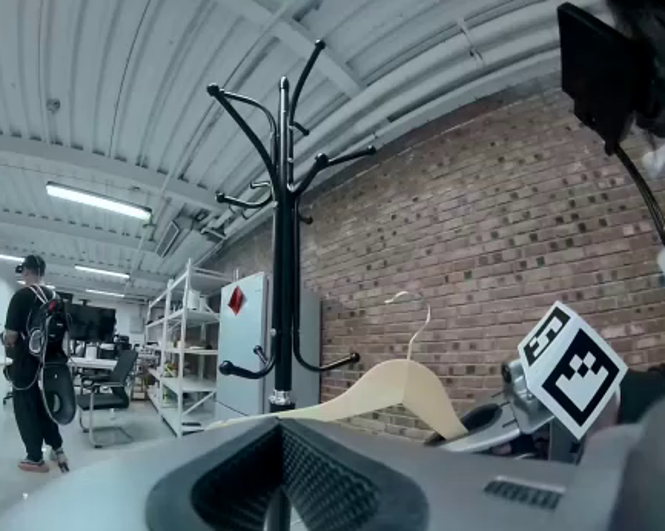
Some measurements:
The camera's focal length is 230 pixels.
The surface at (97, 209) and the surface at (470, 174) sit about 4.09 meters from each other.
The picture puts the surface at (83, 191) at a depth of 1.51 meters.
Seen from the camera, the surface at (148, 359) lies at a depth of 3.40 meters.
